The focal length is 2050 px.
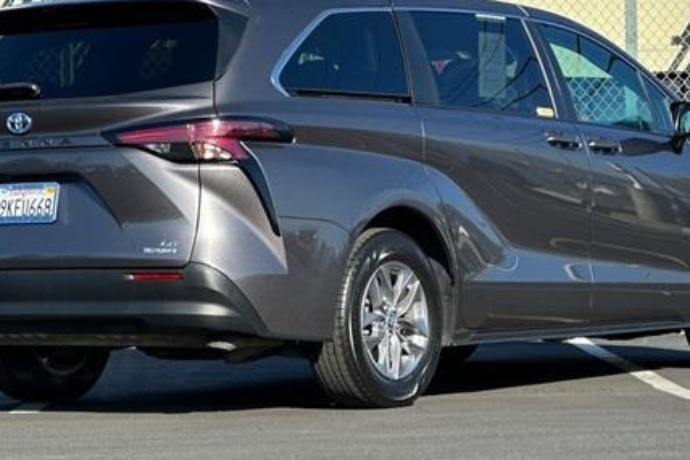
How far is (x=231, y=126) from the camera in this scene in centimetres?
809

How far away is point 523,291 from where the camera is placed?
9.37 meters

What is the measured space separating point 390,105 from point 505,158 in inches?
28.6

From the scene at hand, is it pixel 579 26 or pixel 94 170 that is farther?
pixel 579 26

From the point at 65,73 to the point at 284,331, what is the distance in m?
1.45

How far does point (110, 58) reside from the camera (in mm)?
8547

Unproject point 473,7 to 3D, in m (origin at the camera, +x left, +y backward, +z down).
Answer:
(-0.60, -9.66, -1.05)

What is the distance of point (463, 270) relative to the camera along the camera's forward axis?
907 cm

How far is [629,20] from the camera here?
3021 centimetres

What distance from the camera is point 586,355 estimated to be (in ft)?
38.8

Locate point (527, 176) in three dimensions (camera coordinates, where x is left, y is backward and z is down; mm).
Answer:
(-840, -9421, -244)

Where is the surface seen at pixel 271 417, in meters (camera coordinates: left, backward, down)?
(0.31, -8.55, 0.78)

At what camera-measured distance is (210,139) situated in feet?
26.5

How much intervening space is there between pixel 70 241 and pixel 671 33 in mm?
23028

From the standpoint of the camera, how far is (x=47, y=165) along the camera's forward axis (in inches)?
327

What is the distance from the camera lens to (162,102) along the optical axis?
8.17m

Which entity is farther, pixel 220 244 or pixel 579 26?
pixel 579 26

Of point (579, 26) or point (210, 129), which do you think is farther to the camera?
point (579, 26)

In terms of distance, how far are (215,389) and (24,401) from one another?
0.94 meters

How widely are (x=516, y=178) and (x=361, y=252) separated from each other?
3.70ft

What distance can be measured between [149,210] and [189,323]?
47cm
